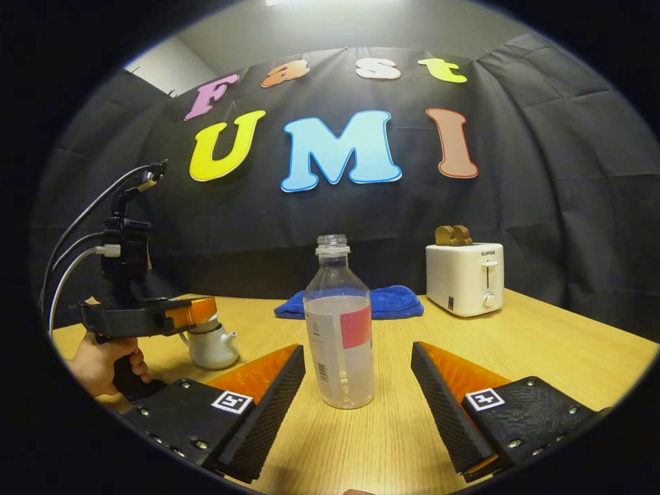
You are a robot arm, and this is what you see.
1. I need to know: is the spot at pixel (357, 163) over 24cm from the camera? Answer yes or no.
Yes.
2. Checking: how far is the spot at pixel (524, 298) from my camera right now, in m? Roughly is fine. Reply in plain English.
In this image, the depth of the spot at pixel (524, 298) is roughly 0.38m.
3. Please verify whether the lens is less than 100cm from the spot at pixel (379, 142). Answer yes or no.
Yes.
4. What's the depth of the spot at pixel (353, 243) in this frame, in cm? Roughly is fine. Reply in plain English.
From where the picture was taken, the spot at pixel (353, 243) is about 59cm away.
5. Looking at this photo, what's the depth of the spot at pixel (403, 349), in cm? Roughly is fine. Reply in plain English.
In camera coordinates, the spot at pixel (403, 349) has a depth of 29cm.
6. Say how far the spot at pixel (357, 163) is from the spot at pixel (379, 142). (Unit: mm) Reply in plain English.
In the real scene, the spot at pixel (357, 163) and the spot at pixel (379, 142) are separated by 105mm, point to point.
